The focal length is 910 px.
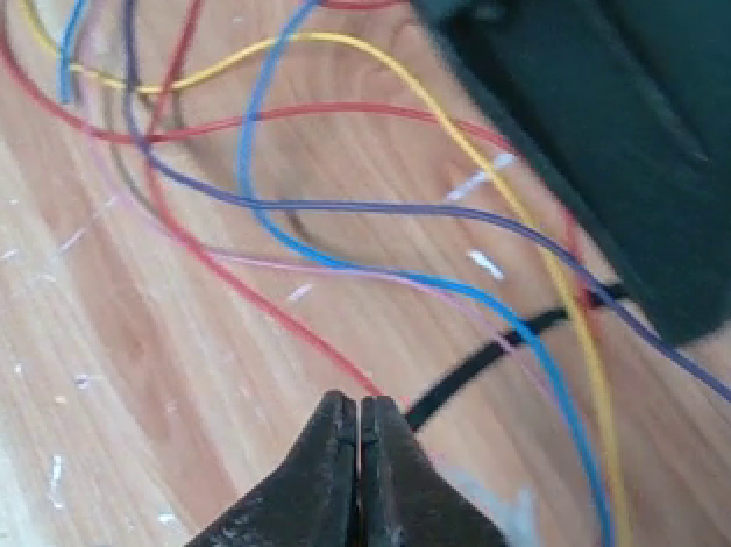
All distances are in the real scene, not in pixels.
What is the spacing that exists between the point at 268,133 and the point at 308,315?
0.165 ft

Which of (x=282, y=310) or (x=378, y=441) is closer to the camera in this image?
(x=378, y=441)

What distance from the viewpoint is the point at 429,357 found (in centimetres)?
21.8

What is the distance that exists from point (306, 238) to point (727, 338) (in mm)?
105

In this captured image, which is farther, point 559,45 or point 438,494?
point 559,45

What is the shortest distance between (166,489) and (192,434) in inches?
0.56

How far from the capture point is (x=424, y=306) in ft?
0.73

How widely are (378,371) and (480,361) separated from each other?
0.081ft

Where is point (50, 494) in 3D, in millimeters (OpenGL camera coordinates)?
(-75, -53, -213)

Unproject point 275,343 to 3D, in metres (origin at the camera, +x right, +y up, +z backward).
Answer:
(-0.022, -0.017, -0.221)

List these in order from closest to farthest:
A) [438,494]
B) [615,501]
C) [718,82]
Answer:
1. [438,494]
2. [718,82]
3. [615,501]

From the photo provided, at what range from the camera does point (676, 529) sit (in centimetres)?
20.4

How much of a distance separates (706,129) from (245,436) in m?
0.12

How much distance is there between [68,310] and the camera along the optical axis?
8.92 inches

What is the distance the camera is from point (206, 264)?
22.8cm

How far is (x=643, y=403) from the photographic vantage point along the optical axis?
0.21m

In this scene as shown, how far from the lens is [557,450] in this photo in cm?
21.0

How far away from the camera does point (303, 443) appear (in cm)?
11.8

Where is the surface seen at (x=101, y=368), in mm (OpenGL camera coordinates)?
(-65, -24, -222)

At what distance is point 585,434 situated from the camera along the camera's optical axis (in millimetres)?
211

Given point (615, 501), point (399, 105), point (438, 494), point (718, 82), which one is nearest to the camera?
point (438, 494)

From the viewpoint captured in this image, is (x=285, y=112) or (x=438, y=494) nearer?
(x=438, y=494)

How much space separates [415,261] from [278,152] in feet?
0.15
